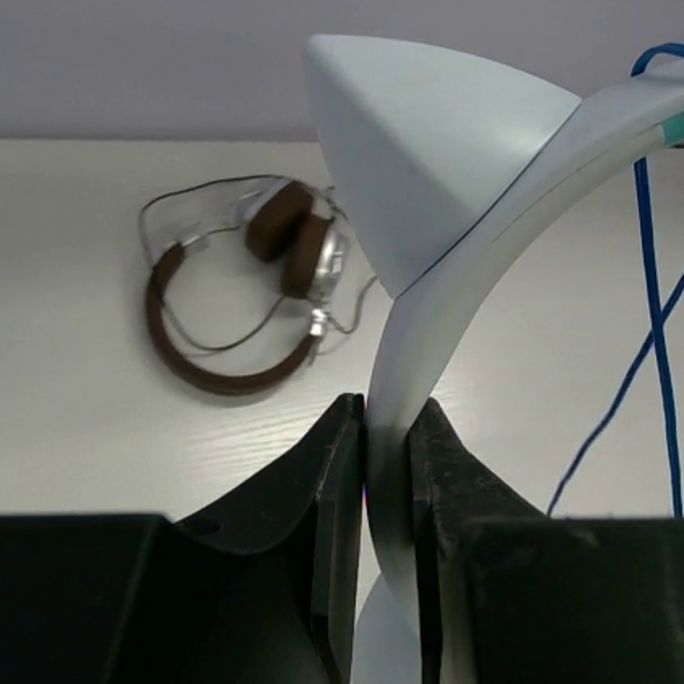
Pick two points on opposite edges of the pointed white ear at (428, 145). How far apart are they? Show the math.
True size ~ 4.3 cm
Edge pixels: (311, 39), (492, 203)
Size in pixels = sqrt((492 - 311)**2 + (203 - 39)**2) = 244 px
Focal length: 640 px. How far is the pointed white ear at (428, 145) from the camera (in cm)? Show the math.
Distance from the camera = focal length * true size / size in pixels = 640 * 4.3 / 244 = 11.3 cm
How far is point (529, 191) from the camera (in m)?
0.102
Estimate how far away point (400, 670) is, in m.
0.179
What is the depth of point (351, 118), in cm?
10.7
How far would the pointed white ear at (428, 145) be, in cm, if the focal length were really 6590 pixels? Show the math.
Distance from the camera = focal length * true size / size in pixels = 6590 * 4.3 / 244 = 116.1 cm
